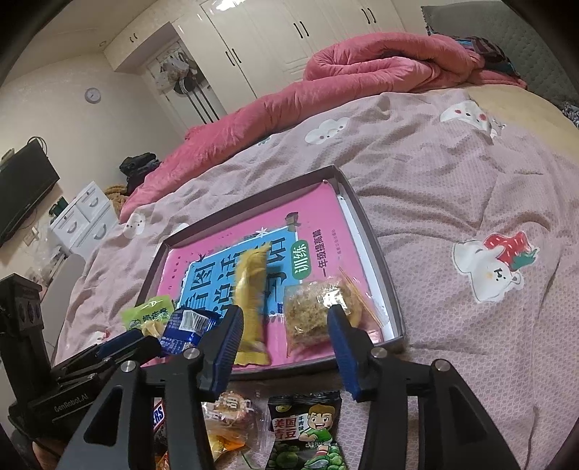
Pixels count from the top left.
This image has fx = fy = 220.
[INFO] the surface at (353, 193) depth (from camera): 0.208 m
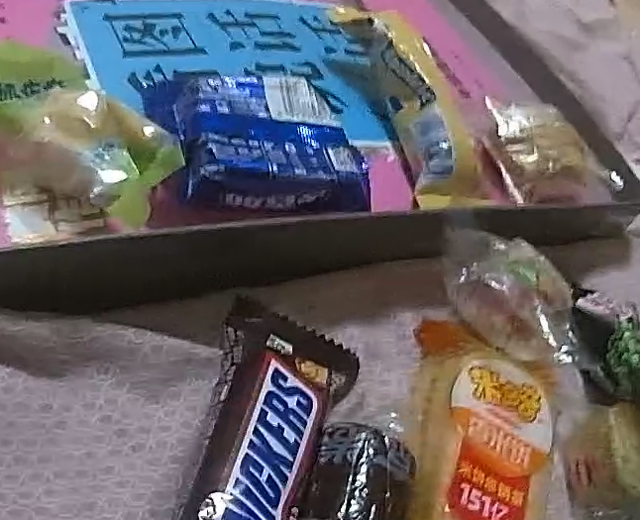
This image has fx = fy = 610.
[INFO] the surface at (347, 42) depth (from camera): 0.307 m
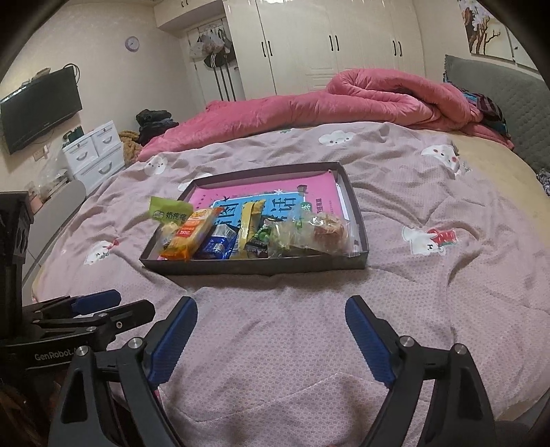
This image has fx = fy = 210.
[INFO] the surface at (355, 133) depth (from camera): 0.475 m
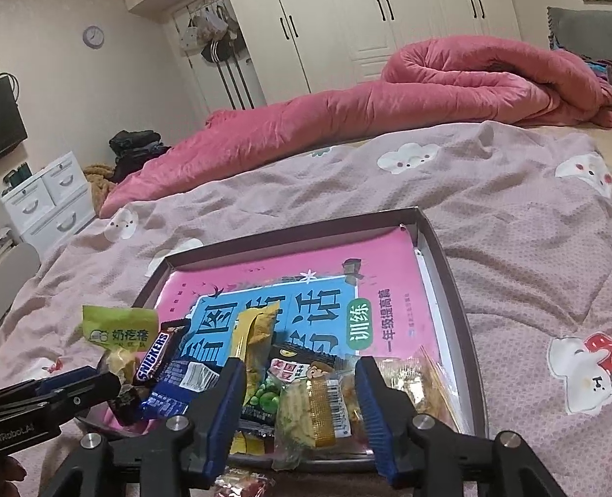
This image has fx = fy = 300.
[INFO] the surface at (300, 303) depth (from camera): 0.260 m
